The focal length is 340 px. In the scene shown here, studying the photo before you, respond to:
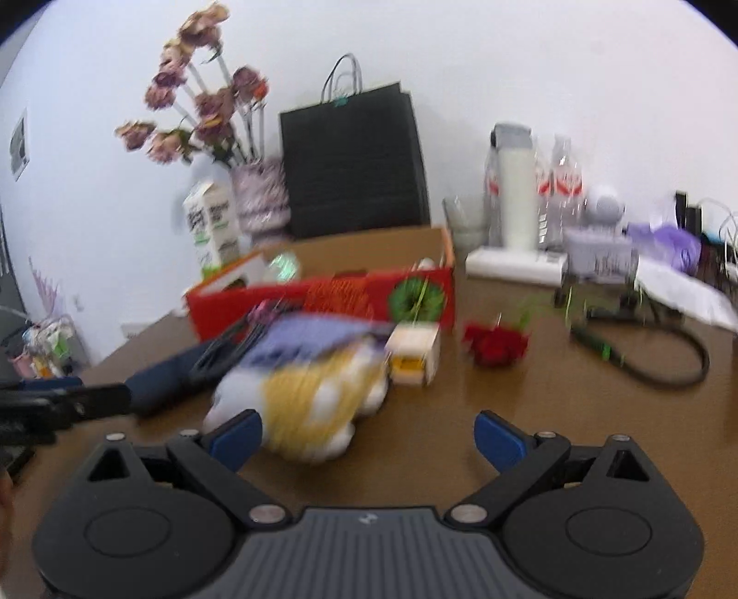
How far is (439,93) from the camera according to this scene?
540 mm

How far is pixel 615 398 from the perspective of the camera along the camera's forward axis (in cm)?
21.8

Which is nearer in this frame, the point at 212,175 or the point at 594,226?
the point at 594,226

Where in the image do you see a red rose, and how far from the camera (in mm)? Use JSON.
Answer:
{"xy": [496, 343], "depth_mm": 266}

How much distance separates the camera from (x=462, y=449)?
0.213 m

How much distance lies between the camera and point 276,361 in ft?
0.786

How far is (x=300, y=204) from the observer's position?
0.619 m

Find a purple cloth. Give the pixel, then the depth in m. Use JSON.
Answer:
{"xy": [309, 337], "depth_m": 0.249}

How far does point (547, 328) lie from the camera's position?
33.1 centimetres

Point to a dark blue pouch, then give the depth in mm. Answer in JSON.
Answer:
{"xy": [162, 378], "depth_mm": 302}

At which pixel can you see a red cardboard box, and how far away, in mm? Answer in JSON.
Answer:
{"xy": [351, 295], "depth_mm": 360}

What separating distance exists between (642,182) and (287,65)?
796 mm

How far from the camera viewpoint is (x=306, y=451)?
0.207m

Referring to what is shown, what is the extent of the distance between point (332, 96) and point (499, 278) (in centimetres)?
50.8

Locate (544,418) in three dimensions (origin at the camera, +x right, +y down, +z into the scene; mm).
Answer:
(125, 61, 221)

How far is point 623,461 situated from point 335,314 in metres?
0.327

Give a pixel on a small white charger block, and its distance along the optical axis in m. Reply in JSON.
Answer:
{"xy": [413, 353], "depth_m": 0.273}

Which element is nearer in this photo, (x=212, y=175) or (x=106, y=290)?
(x=212, y=175)

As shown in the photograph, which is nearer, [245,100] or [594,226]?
[245,100]

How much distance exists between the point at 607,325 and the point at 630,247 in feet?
0.619

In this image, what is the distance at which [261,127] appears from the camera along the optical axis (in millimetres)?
579

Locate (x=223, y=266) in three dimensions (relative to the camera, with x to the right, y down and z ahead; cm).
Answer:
(-30.2, -13.7, 65.3)
